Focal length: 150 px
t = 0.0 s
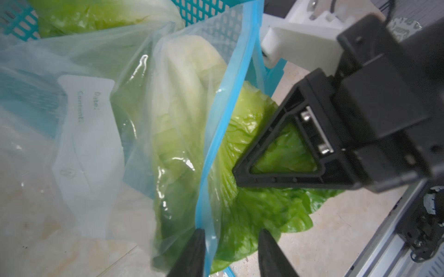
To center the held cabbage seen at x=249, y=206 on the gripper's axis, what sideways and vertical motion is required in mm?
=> 16 millimetres right; 1 millimetre up
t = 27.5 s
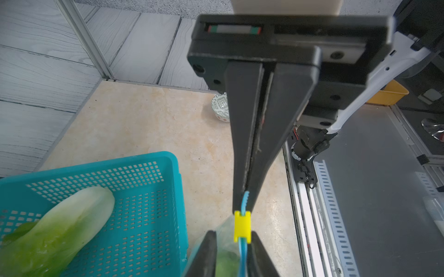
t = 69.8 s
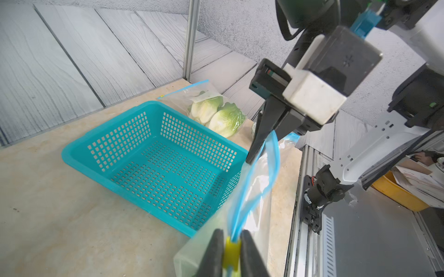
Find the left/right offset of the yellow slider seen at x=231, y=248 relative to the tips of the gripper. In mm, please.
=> 2 millimetres right
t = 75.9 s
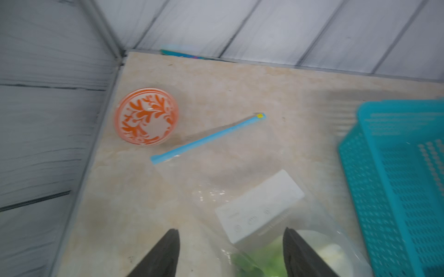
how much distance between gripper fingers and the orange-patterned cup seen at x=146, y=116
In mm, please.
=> 310 millimetres
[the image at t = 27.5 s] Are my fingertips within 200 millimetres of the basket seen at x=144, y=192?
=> No
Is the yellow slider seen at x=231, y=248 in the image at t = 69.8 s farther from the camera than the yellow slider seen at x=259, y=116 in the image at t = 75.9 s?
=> No
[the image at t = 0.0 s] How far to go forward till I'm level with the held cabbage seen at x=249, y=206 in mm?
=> 20 millimetres
